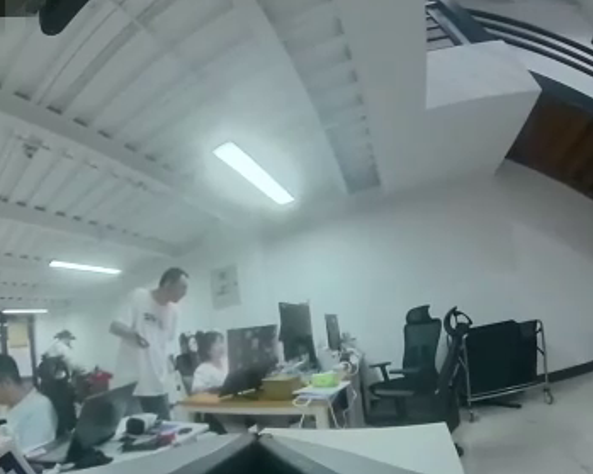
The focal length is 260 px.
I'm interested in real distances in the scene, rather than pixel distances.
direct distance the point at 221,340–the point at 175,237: 10.4 ft.
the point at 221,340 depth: 7.9 ft.
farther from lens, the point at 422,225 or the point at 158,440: The point at 422,225.
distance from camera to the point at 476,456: 4.7 ft.
